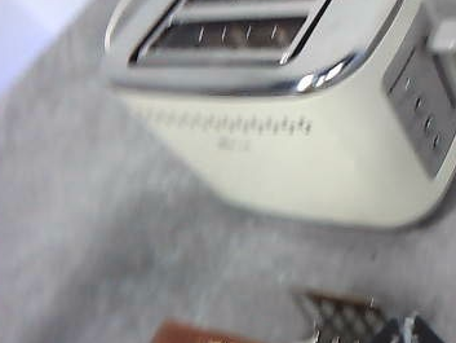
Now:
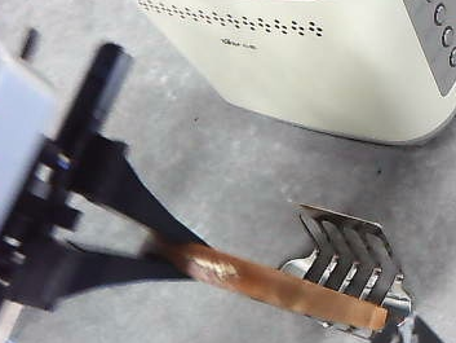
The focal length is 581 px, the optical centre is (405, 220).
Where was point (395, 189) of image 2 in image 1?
[391, 273]
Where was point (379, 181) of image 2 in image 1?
[374, 265]
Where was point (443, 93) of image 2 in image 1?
[430, 177]
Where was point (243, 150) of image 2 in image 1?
[242, 246]
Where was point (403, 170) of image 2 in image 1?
[397, 253]
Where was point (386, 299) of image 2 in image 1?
out of view
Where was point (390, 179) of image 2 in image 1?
[385, 264]
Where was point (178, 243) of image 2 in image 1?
moved
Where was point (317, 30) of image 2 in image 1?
[305, 128]
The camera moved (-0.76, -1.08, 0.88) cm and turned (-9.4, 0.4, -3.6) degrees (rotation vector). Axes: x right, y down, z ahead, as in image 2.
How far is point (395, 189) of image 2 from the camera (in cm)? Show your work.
Same point in image 1: (391, 273)
Lens distortion: small
With the camera's turn undone = (391, 273) rotated by (9.4, -0.4, 3.6) degrees = (387, 176)
Parallax in y = 176 - 189 = -13 px
Pixels from centre = 176 - 220 = -44 px
Depth = (focal length * move down - pixels from centre * move ahead) / parallax = (581 * (-1.08) - (-44) * 0.88) / (-13) = (-627.48 - (-38.72)) / (-13) = -588.76 / (-13) = 45.3 cm
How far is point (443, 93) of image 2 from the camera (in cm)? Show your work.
Same point in image 1: (430, 177)
Lens distortion: small
With the camera's turn undone = (430, 177) rotated by (9.4, -0.4, 3.6) degrees = (432, 81)
Parallax in y = 81 - 93 = -12 px
Pixels from centre = 81 - 220 = -139 px
Depth = (focal length * move down - pixels from centre * move ahead) / parallax = (581 * (-1.08) - (-139) * 0.88) / (-12) = (-627.48 - (-122.32)) / (-12) = -505.16 / (-12) = 42.1 cm
